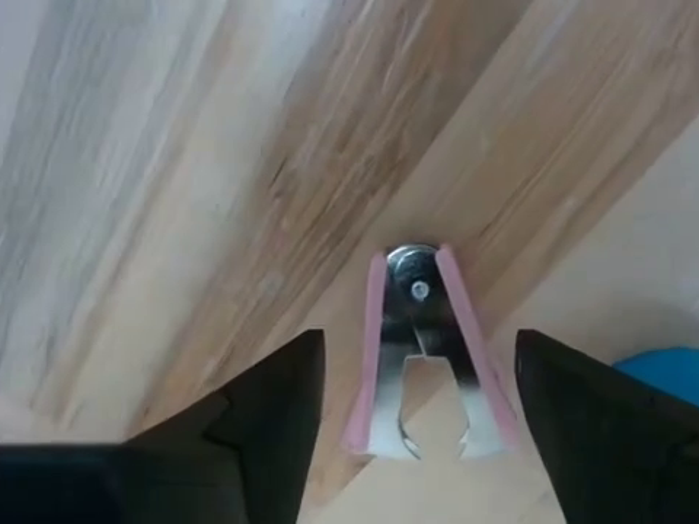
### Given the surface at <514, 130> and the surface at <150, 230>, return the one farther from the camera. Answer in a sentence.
Of the surface at <514, 130> and the surface at <150, 230>, the one farther from the camera is the surface at <150, 230>.

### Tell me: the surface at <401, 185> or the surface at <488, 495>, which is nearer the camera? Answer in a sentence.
Between the surface at <401, 185> and the surface at <488, 495>, the lens is nearest to the surface at <401, 185>.

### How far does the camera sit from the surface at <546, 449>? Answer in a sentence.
From the viewpoint of this photo, the surface at <546, 449> is 8.9 cm away.

